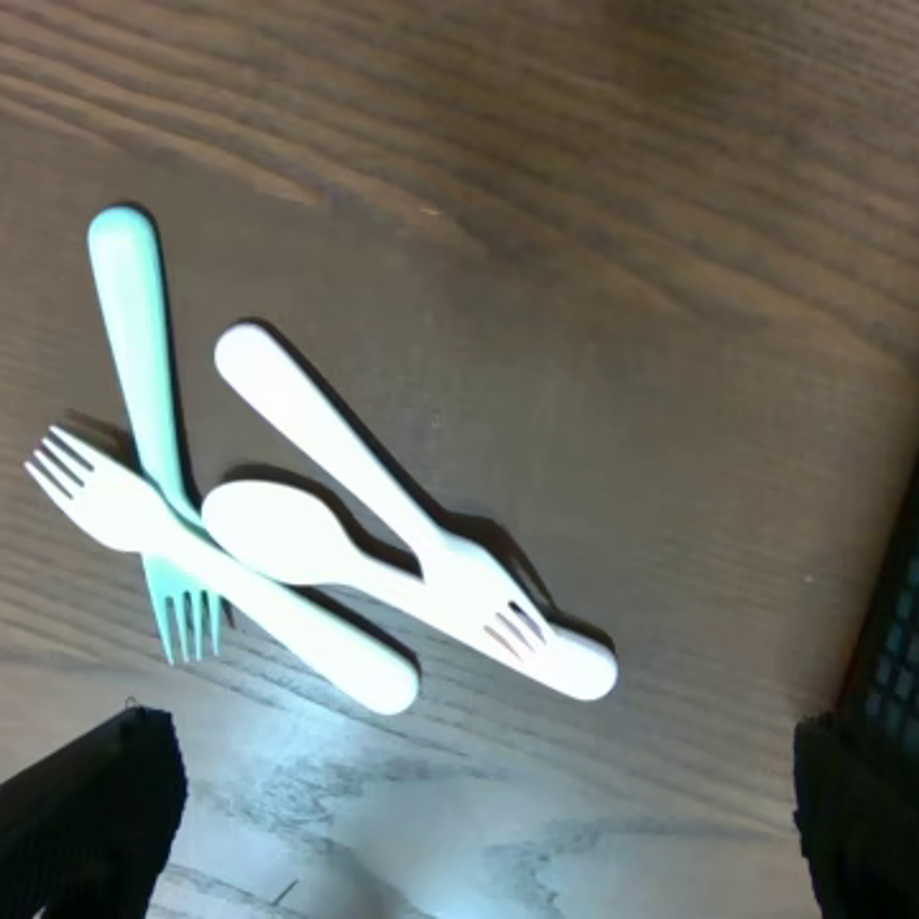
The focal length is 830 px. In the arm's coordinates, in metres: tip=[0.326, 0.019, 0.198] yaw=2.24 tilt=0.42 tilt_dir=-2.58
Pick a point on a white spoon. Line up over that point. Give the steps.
White spoon: at (276, 527)
Going straight down, the gripper lands at: (447, 536)
Offset right in the picture ≈ -0.060 m
Offset up in the picture ≈ 0.003 m
Picture right, in the arm's axes = (cos(yaw), sin(yaw)) = (cos(2.24), sin(2.24)) = (-0.620, 0.784)
Picture up, in the arm's axes = (-sin(yaw), cos(yaw)) = (-0.784, -0.620)
Move = offset right × picture right + offset up × picture up = -0.060 × (-0.620, 0.784) + 0.003 × (-0.784, -0.620) = (0.035, -0.049) m
Goal = tip + move = (0.326, 0.019) + (0.035, -0.049) = (0.361, -0.030) m
Distance to move = √(0.035² + (-0.049)²) = 0.060 m
Lined up before the move (within 0.02 m)? 0.060 ≥ 0.02, so no
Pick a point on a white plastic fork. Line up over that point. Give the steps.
White plastic fork: at (476, 588)
Going straight down, the gripper lands at: (447, 536)
Offset right in the picture ≈ 0.010 m
Offset up in the picture ≈ -0.018 m
Picture right, in the arm's axes = (cos(yaw), sin(yaw)) = (cos(2.24), sin(2.24)) = (-0.620, 0.784)
Picture up, in the arm's axes = (-sin(yaw), cos(yaw)) = (-0.784, -0.620)
Move = offset right × picture right + offset up × picture up = 0.010 × (-0.620, 0.784) + (-0.018) × (-0.784, -0.620) = (0.008, 0.019) m
Goal = tip + move = (0.326, 0.019) + (0.008, 0.019) = (0.334, 0.038) m
Distance to move = √(0.008² + 0.019²) = 0.021 m
Lined up before the move (within 0.02 m)? 0.021 ≥ 0.02, so no
